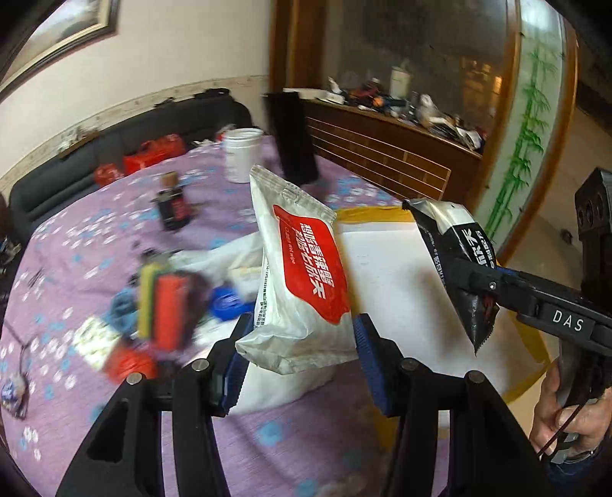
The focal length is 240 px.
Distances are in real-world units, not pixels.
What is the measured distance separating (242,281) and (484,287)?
0.217 meters

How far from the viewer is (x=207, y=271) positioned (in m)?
0.246

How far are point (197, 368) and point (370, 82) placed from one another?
1330 millimetres

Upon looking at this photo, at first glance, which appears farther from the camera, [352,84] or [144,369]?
[352,84]

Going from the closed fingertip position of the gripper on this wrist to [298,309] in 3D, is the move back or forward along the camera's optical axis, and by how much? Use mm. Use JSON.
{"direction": "back", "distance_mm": 43}

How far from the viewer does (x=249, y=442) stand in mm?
156

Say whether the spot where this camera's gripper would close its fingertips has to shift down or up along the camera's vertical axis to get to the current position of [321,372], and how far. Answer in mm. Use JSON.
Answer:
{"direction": "down", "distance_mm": 73}

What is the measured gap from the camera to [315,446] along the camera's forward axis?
157 mm

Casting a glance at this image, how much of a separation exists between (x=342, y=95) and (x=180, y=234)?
1.130 m

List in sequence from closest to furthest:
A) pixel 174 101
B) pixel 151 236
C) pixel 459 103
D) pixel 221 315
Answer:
pixel 221 315, pixel 151 236, pixel 459 103, pixel 174 101

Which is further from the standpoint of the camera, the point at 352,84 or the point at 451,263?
the point at 352,84

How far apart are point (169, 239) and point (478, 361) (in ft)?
1.533

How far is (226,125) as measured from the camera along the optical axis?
1298 mm

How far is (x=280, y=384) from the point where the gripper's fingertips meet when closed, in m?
0.088

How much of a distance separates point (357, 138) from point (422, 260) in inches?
35.63

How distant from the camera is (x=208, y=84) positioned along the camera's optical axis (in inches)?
49.95

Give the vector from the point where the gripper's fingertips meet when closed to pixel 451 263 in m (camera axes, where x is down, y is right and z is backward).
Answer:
(-0.030, 0.101, -0.010)

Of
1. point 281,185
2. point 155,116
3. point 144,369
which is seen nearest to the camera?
point 281,185

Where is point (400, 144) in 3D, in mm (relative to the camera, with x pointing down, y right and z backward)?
(-483, 411, -866)

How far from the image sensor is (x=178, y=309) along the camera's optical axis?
19.7 centimetres

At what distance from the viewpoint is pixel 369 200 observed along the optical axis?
437mm

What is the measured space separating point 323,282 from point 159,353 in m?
0.216

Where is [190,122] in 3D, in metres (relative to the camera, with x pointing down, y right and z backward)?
(-0.861, -0.733, -1.196)

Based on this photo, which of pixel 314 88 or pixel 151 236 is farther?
pixel 314 88

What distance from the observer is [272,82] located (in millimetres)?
1336

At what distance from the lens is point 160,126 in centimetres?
108.4

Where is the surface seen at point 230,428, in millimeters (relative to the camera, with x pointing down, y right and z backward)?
(155, -67, -163)
